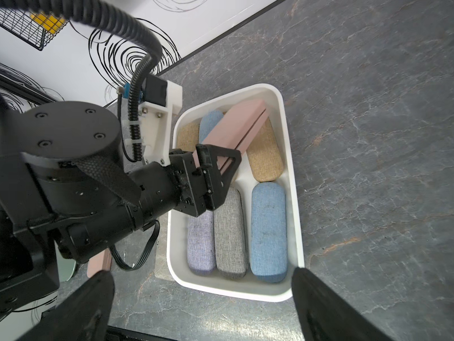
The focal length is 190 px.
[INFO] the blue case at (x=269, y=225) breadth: 5.9 cm.
